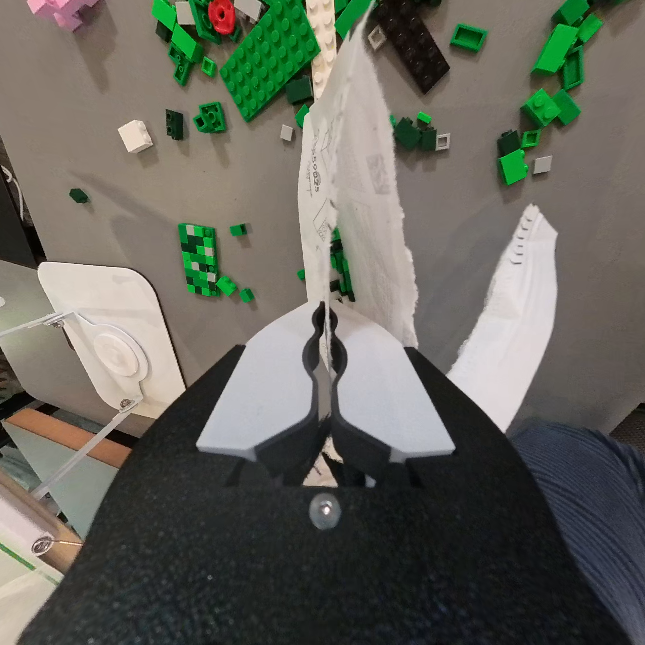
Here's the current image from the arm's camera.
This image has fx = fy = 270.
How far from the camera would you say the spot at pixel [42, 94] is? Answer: 0.222 metres.
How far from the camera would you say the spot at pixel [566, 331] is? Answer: 0.196 metres.
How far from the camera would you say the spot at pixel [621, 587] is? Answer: 0.161 metres.
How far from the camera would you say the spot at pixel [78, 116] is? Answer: 0.222 metres.
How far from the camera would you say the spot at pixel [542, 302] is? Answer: 0.130 metres.
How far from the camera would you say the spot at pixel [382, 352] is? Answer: 0.094 metres.
